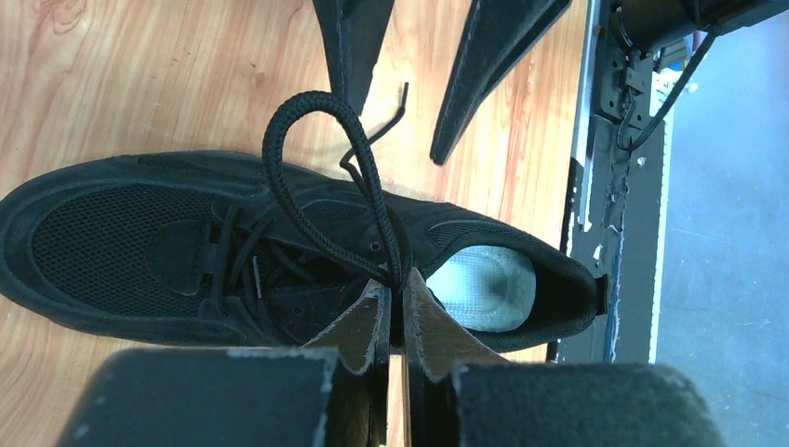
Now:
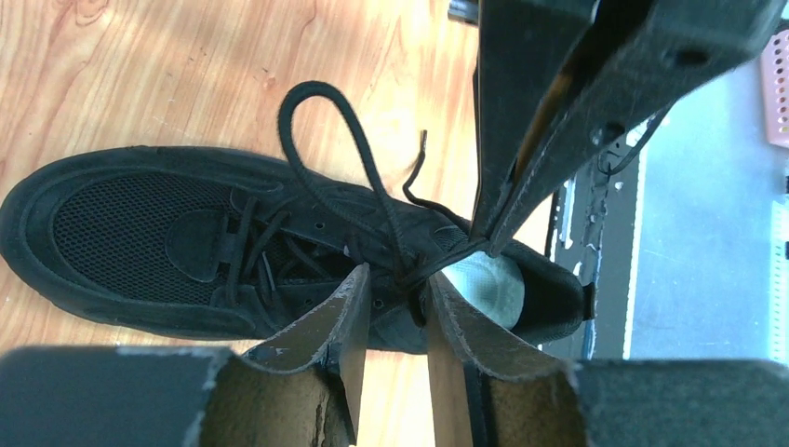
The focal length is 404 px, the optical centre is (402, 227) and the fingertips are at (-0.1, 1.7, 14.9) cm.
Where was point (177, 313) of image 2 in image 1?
[166, 326]
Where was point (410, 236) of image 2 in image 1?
[401, 236]
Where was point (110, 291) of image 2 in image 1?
[95, 309]
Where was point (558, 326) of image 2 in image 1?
[569, 322]
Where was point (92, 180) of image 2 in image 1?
[70, 196]
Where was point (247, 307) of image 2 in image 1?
[236, 318]
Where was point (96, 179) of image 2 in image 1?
[73, 195]
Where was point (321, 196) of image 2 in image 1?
[308, 199]
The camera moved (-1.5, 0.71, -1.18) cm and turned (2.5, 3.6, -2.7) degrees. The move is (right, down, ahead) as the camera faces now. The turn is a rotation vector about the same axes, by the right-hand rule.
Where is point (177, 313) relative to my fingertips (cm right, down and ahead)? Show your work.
Same point in image 1: (166, 326)
Lens distortion: small
Without the rotation = (166, 326) rotated by (-2.5, -3.6, 2.7) degrees = (122, 337)
Parallax in x = 122 - 177 = -55 px
Pixels from centre = 122 - 402 = -280 px
Depth = (focal length * move right - pixels from centre * move ahead) / parallax = (404 * (-1.5) - (-280) * (-1.18)) / (-55) = (-606 - 330.4) / (-55) = -936.4 / (-55) = 17.0 cm
Right of the camera: about -9.6 cm
Down from the camera: about 3.7 cm
From the fingertips = (right, down, depth) - fingertips = (-9.6, 3.7, 17.0) - (-0.1, 1.7, 14.9) = (-9.5, 2.0, 2.1) cm
Would the fingertips close on that exact spot? no
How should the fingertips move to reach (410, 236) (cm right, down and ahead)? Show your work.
Same point in image 1: (401, 236)
Lens distortion: small
Without the rotation = (401, 236) rotated by (-2.5, -3.6, 2.7) degrees = (375, 253)
Parallax in x = 375 - 410 = -35 px
Pixels from centre = 375 - 402 = -27 px
Depth = (focal length * move right - pixels from centre * move ahead) / parallax = (404 * (-1.5) - (-27) * (-1.18)) / (-35) = (-606 - 31.86) / (-35) = -637.86 / (-35) = 18.2 cm
Right of the camera = (x - centre x) * depth / focal length = (410 - 402) * 18.2 / 404 = 0.4 cm
Down from the camera = (y - centre y) * depth / focal length = (236 - 227) * 18.2 / 404 = 0.4 cm
From the fingertips = (right, down, depth) - fingertips = (0.4, 0.4, 18.2) - (-0.1, 1.7, 14.9) = (0.5, -1.3, 3.3) cm
Would the fingertips close on that exact spot? no
